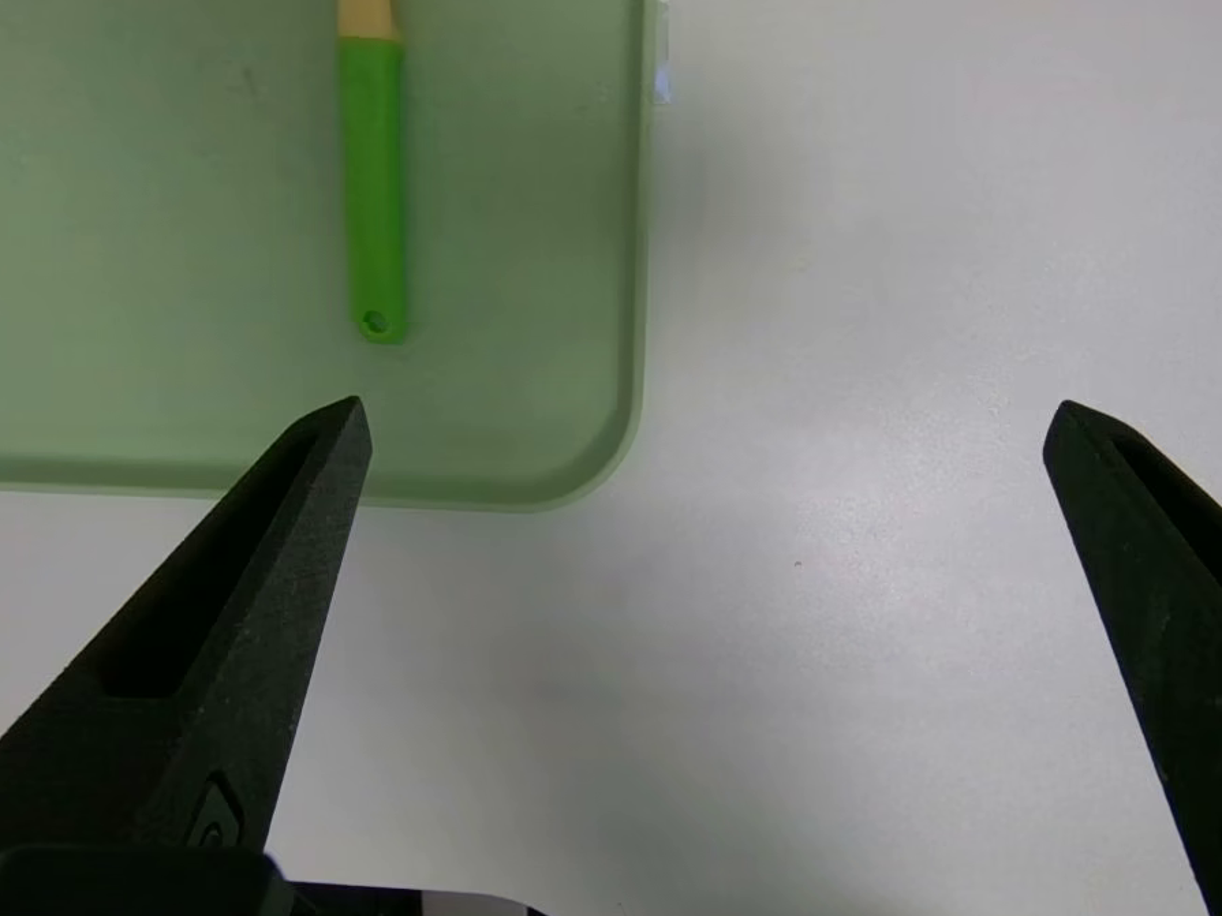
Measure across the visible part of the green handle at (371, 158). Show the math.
True size ≈ 7.6 cm
Edge pixels: (370, 38), (374, 341)
Size in the image = √((374 − 370)² + (341 − 38)²) = 303 px
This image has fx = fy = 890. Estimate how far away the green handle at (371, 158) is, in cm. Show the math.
Distance = focal length × true size / size in the image = 890 × 7.6 / 303 = 22.3 cm
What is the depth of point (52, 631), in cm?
28.2
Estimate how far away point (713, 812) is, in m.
0.287
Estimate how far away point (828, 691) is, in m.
0.274
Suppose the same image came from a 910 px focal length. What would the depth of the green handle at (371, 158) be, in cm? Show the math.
Distance = focal length × true size / size in the image = 910 × 7.6 / 303 = 22.8 cm
